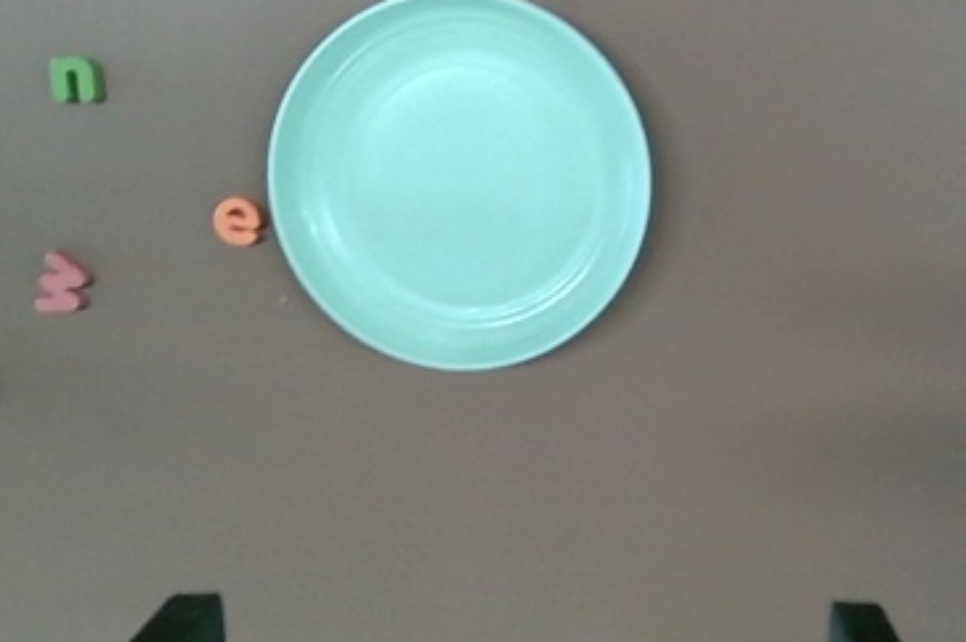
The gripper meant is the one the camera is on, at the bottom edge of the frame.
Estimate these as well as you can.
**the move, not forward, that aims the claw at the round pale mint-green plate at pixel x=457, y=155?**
left: 6.4 cm, up: 6.6 cm

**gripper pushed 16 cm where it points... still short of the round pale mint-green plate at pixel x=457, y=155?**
yep

